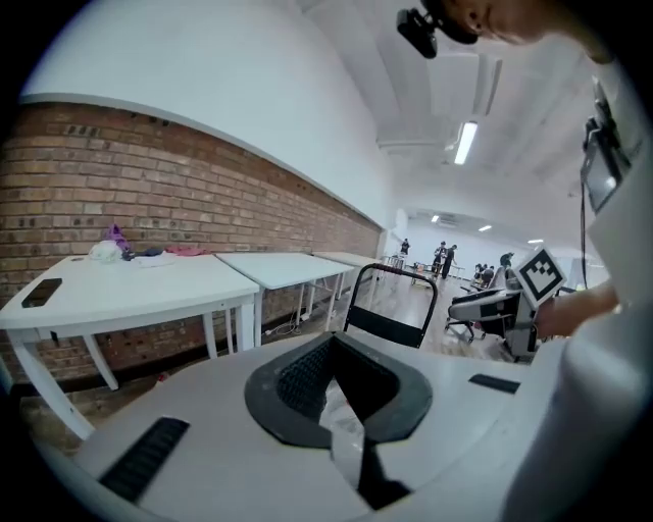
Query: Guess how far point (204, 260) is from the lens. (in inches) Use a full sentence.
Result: Point (204, 260) is at a depth of 24.4 in.
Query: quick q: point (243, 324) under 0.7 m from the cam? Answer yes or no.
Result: Yes.
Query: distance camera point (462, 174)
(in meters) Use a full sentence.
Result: Point (462, 174) has a depth from the camera of 2.713 m.
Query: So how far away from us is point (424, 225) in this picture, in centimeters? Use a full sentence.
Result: Measured from the camera, point (424, 225) is 467.3 cm away.
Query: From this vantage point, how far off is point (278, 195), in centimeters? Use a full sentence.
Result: Point (278, 195) has a depth from the camera of 113.0 cm.
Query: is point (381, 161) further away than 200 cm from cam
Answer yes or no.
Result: Yes.
